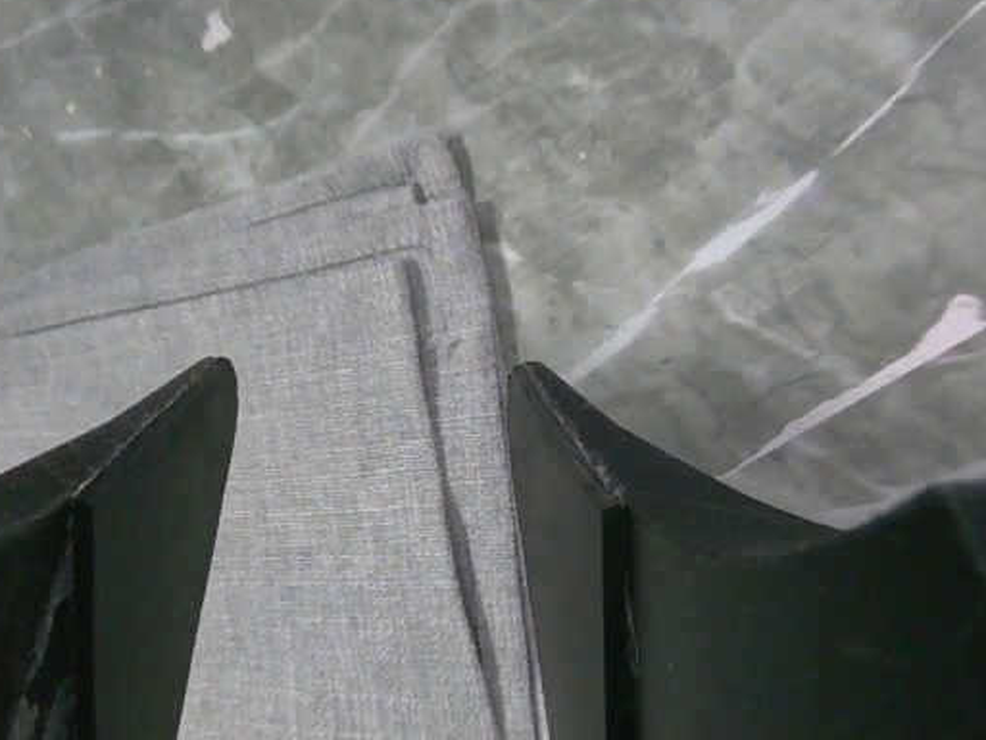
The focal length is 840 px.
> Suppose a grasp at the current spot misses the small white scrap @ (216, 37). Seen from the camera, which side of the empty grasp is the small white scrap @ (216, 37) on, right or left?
left
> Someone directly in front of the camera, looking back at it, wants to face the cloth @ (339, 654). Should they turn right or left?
right
